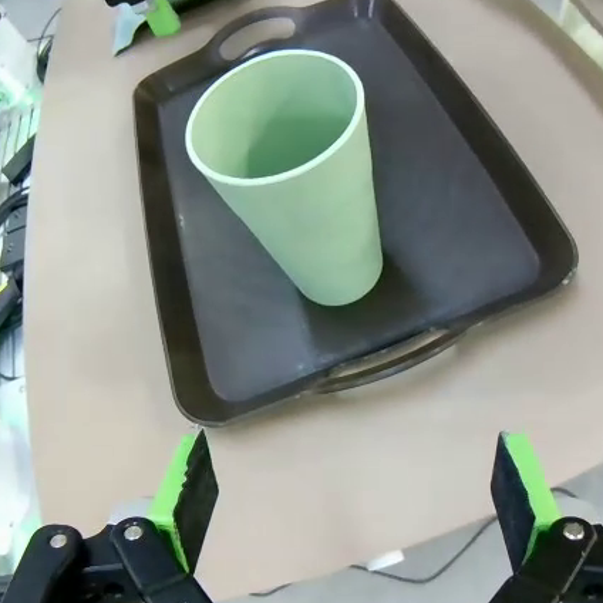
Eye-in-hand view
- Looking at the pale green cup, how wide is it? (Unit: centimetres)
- ~7.5 centimetres
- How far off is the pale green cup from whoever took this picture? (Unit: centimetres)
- ~28.4 centimetres
